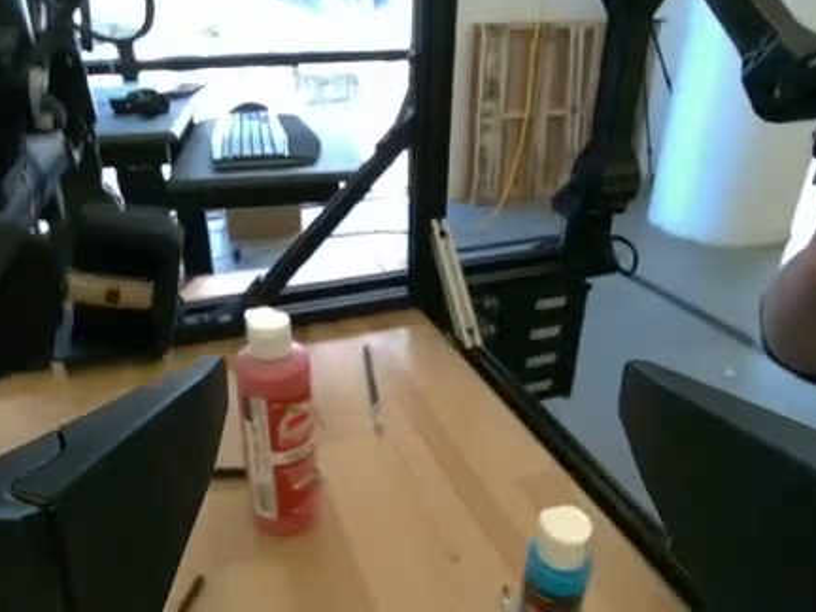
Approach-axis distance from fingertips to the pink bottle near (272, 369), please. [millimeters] The pink bottle near (272, 369): 249 millimeters.
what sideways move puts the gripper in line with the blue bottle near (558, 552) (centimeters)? 9.0 centimeters right or so.
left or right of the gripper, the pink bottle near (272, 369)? Left, judging by the image.
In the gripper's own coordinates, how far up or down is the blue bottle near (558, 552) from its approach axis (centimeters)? It's 18.7 centimeters down.
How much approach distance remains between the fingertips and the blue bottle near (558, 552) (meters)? Around 0.153 meters forward.
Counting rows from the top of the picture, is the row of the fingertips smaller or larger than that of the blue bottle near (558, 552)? The row number is smaller for the fingertips.
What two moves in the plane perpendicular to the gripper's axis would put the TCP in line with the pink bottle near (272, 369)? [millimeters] You'd move 69 millimeters left and 132 millimeters down.
